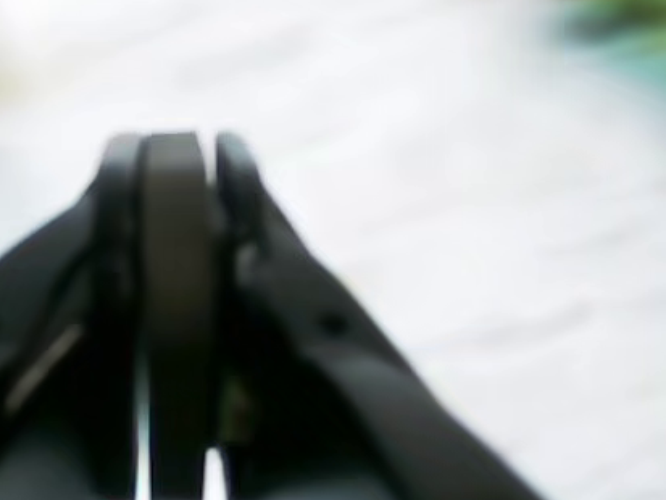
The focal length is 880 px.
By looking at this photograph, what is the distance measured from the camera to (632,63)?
0.768 feet

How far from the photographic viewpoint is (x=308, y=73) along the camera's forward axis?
0.563 feet

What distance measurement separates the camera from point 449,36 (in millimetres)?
194

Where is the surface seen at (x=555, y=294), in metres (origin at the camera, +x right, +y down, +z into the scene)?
(0.053, 0.011, 0.229)

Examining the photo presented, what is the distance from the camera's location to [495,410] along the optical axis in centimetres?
22.2

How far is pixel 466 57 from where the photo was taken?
0.650ft

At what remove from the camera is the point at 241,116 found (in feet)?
0.534

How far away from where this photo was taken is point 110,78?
5.70 inches

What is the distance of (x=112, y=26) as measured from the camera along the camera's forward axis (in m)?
0.144

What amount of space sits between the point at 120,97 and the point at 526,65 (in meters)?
0.103

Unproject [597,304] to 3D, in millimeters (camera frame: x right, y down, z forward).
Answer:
(65, 14, 241)

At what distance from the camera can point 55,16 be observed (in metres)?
0.137

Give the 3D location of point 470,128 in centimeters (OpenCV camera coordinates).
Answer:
(2.9, -2.7, 20.2)
